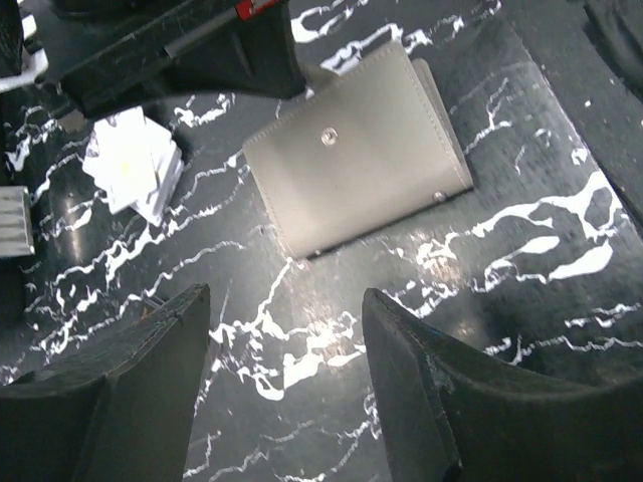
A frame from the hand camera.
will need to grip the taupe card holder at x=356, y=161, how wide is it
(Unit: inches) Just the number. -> 4.2
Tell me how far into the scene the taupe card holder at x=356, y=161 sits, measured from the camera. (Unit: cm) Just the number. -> 22.4
